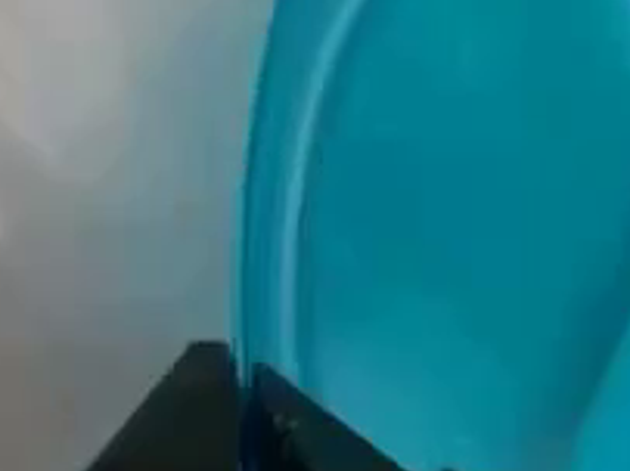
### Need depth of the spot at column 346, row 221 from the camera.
14 centimetres

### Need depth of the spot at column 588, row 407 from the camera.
16 centimetres

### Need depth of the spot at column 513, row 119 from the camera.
15 centimetres

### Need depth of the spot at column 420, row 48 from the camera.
15 centimetres

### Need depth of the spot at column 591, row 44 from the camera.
16 centimetres

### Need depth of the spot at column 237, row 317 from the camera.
13 centimetres

